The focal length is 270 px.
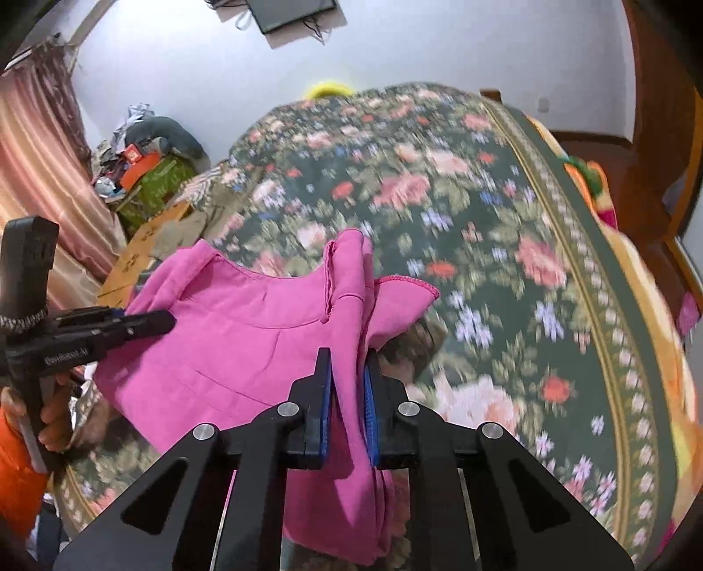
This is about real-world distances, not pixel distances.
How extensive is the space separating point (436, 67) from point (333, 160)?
1.283 metres

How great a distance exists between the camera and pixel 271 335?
154 mm

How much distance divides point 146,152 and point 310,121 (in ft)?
4.337

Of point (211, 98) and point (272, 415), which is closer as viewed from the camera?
point (272, 415)

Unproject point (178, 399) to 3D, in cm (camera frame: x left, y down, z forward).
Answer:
(10.6, 6.9, 14.1)

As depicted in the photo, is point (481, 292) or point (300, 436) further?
point (481, 292)

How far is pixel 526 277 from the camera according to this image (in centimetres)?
17.7

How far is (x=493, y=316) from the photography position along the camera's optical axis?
0.535ft

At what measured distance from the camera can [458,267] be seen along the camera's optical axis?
7.94 inches

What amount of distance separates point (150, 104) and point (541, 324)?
210.9 centimetres

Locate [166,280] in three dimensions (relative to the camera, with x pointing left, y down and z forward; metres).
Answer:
(0.150, -0.009, 0.196)

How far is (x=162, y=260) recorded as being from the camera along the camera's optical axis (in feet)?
1.538

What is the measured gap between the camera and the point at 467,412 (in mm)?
128

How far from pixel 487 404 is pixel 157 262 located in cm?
58.8

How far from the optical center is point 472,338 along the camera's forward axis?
0.157 m

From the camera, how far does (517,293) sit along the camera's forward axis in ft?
0.557

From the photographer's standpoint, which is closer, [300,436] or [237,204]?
[300,436]

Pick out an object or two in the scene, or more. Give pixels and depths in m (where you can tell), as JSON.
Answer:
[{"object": "curtain", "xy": [40, 184]}, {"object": "monitor", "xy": [294, 12]}, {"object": "pants", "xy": [246, 342], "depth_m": 0.158}]
